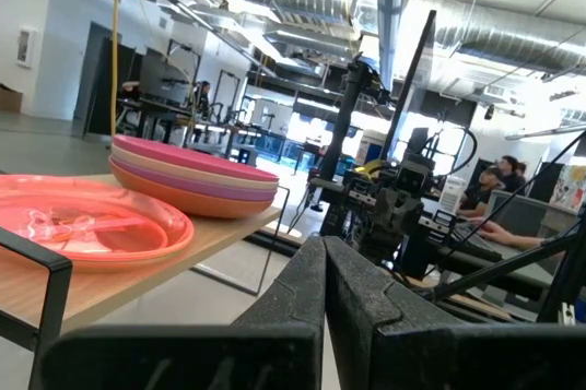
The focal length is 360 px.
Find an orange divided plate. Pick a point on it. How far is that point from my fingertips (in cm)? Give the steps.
Where the fingertips would meet: at (324, 258), depth ~ 11.0 cm
Orange divided plate: at (199, 204), depth ~ 34.9 cm
Ahead = object depth - fingertip depth = 34.9 - 11.0 = 23.9 cm
Right of the fingertips ~ -10.1 cm
Down from the fingertips ~ -1.1 cm
Total distance = sqrt(ahead**2 + right**2 + down**2) = sqrt(23.9**2 + (-10.1)**2 + (-1.1)**2) = 26.0 cm
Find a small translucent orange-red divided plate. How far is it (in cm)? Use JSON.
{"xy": [97, 222], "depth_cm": 27.4}
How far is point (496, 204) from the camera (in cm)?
213.5
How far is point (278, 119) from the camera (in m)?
4.976
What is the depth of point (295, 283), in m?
0.074
